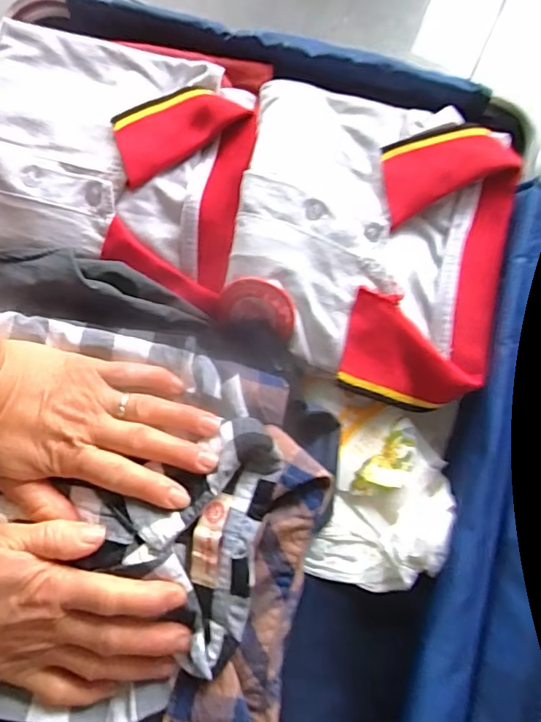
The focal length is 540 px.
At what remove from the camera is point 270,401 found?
1.138 feet

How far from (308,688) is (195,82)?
1.446 ft

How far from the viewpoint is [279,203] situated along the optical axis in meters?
0.367

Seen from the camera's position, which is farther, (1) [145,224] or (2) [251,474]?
(1) [145,224]

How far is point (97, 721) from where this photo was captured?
31.2 centimetres

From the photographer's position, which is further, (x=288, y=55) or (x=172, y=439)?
(x=288, y=55)

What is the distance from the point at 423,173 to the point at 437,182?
0.50 inches

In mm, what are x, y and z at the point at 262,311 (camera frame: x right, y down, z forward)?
(-6, -34, 370)

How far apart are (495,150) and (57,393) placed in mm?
355

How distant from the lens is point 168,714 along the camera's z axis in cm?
31.3

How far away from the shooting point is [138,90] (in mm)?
397

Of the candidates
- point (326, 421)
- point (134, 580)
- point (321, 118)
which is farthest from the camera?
point (321, 118)

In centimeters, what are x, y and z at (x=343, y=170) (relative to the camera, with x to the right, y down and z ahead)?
(5.5, -14.2, 40.1)

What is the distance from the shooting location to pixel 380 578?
392 mm

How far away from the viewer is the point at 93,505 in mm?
315

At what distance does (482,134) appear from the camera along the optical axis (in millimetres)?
406

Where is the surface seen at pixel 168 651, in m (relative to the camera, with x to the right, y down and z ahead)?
(-0.059, 0.167, 0.308)

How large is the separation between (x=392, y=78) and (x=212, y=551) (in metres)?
0.368

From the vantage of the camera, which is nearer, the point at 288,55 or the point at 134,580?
the point at 134,580

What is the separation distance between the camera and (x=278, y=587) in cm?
32.6

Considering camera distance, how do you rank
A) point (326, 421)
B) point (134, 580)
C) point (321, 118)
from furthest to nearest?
point (321, 118)
point (326, 421)
point (134, 580)

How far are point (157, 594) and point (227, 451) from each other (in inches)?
3.45

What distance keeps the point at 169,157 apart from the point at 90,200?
0.064 m
